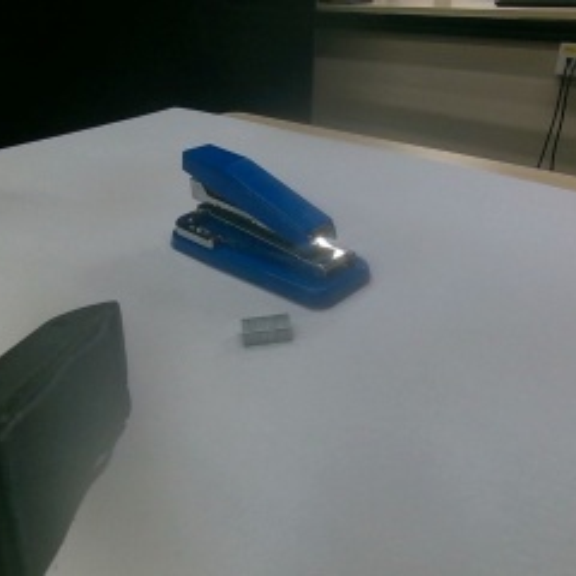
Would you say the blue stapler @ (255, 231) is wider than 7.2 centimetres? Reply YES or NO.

NO

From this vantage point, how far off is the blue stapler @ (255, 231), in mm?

307 millimetres

